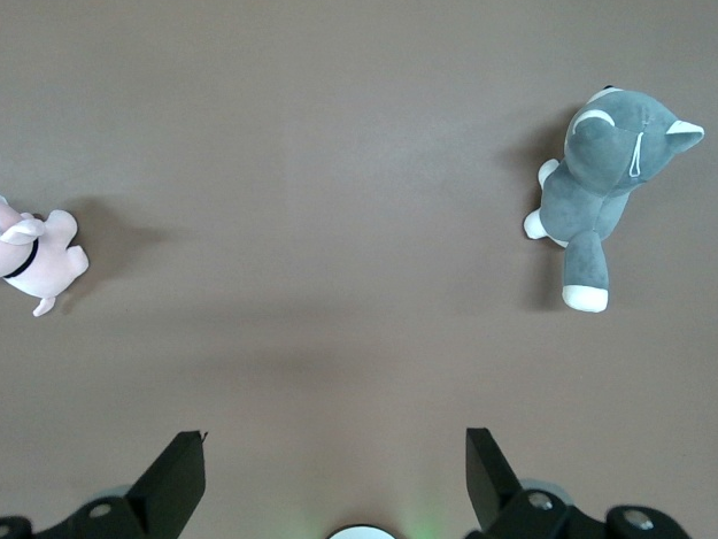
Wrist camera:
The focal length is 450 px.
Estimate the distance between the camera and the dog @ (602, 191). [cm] roughly 52.0 cm
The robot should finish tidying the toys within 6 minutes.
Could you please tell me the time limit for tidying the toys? 6 minutes
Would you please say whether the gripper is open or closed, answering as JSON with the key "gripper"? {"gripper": "open"}
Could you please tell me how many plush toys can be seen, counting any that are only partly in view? Two
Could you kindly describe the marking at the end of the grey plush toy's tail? A white tip
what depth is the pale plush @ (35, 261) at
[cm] roughly 56.9 cm
